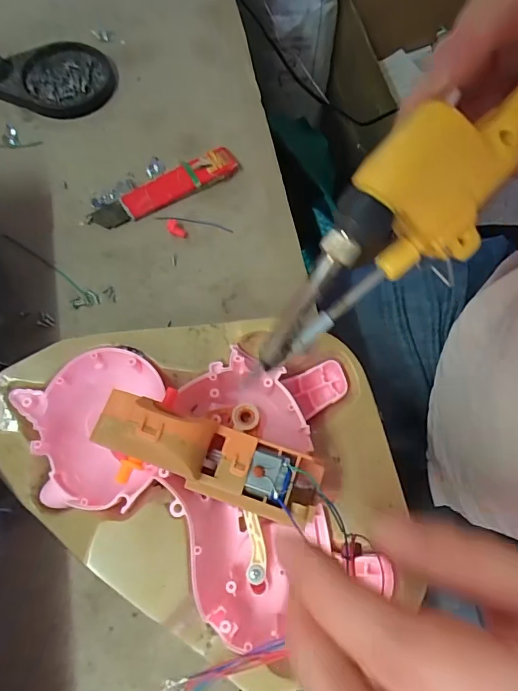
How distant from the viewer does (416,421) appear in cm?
36.8

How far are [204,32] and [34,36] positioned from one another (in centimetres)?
13.3

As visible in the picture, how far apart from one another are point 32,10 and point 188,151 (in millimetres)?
169

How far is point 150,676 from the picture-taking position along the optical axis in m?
0.221

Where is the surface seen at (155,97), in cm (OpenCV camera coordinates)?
(-7.7, -18.5, 33.0)

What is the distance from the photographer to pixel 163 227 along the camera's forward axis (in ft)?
0.969

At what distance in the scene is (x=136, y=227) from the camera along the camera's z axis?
0.297 m

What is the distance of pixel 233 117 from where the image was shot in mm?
331

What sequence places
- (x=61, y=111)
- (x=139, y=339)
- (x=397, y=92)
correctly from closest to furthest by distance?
(x=139, y=339) < (x=61, y=111) < (x=397, y=92)

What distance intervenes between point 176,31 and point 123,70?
0.183 feet

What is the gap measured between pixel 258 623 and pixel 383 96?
77.1 cm

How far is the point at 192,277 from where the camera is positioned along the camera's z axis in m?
0.287

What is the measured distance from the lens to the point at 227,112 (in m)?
0.333

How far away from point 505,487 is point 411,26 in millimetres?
857

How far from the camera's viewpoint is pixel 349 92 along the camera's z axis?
2.533 feet

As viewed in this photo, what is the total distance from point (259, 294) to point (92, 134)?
6.86 inches

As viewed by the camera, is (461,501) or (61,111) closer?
(461,501)

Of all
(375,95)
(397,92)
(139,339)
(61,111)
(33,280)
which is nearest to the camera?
(139,339)

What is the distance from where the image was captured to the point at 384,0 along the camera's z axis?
73.5 cm

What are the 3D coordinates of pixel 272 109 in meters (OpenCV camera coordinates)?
(0.026, -0.446, 0.835)

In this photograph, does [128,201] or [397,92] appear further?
[397,92]

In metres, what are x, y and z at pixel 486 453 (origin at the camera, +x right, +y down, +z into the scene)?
(0.134, 0.063, 0.262)

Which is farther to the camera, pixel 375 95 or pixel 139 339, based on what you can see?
pixel 375 95
